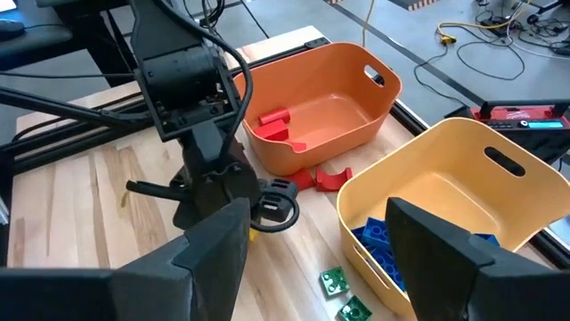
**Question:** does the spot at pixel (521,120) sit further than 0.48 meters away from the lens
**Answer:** yes

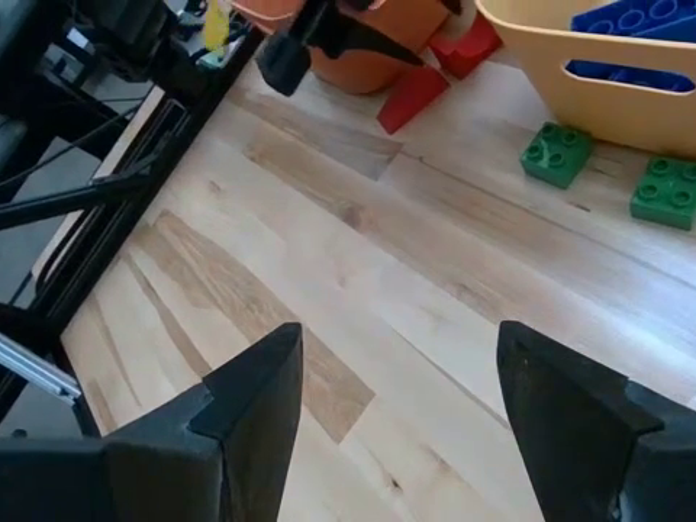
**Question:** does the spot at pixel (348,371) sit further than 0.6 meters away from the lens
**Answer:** no

